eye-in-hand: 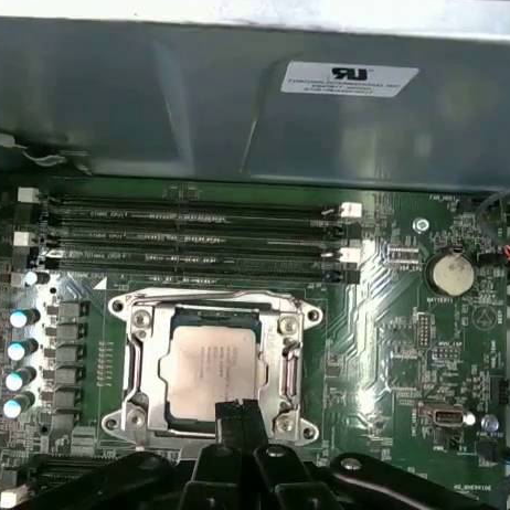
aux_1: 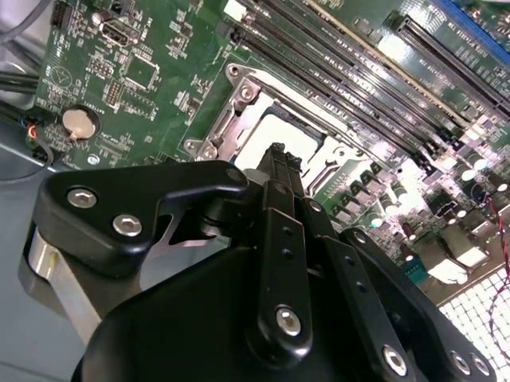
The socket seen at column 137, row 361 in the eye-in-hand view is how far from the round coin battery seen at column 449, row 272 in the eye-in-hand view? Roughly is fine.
154 mm

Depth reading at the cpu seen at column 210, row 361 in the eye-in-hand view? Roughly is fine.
202 mm

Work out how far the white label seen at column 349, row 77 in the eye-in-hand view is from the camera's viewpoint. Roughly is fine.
105 mm

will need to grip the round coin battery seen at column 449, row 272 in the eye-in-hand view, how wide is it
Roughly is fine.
23 mm

